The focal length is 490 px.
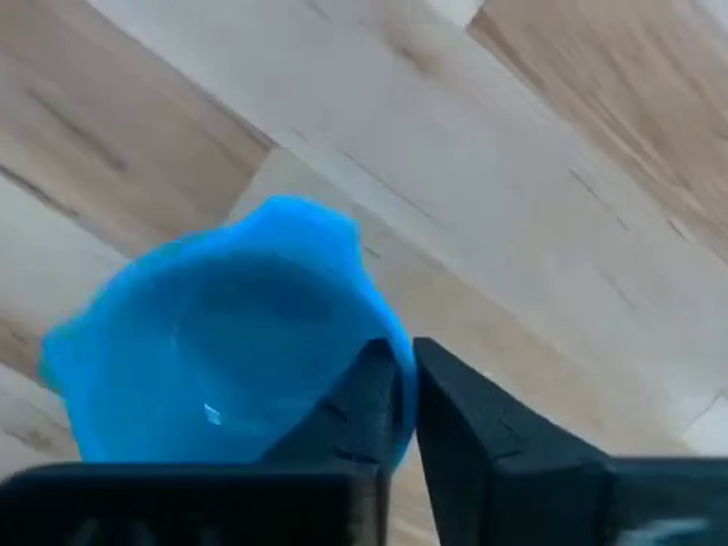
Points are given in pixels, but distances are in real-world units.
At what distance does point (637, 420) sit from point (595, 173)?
0.072 meters

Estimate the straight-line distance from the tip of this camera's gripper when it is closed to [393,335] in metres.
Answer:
0.011

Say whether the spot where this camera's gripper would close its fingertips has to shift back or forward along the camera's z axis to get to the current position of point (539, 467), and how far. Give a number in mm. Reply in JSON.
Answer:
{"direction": "back", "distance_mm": 54}

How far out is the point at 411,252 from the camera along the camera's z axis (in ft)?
0.397

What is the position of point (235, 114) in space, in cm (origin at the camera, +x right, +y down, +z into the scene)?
(-2.9, -3.6, 11.0)

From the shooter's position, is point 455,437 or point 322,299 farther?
point 322,299

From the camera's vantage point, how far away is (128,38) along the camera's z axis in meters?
0.104

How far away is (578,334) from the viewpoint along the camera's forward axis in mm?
130

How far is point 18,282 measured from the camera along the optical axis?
11.9cm

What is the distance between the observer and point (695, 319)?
13.0 cm

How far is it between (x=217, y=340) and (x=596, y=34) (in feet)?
0.367

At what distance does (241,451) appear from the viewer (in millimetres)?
118

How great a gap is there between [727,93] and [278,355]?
122mm

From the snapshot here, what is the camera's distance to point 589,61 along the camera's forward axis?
110 mm

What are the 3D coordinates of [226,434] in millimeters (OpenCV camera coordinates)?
(-34, 40, 120)

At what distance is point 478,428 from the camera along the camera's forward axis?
6.6 cm

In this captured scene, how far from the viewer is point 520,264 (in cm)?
12.3

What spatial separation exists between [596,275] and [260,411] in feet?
0.301

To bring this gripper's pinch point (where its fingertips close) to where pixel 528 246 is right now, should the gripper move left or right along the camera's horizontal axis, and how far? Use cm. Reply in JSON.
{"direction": "right", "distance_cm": 3.1}

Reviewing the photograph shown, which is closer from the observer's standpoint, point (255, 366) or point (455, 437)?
point (455, 437)

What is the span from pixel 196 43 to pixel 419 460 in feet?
0.393

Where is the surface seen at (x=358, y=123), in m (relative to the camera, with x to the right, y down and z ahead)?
(-0.001, -0.034, 0.111)

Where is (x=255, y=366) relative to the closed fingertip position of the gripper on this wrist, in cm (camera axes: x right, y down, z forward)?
(-3.7, 0.4, 1.3)

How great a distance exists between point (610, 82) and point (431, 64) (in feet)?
0.135

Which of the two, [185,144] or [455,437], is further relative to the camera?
[185,144]
